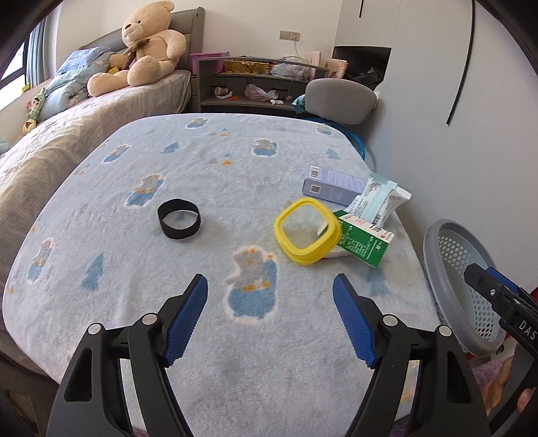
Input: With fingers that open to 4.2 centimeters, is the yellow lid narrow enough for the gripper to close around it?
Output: No.
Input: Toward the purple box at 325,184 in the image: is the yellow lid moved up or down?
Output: up
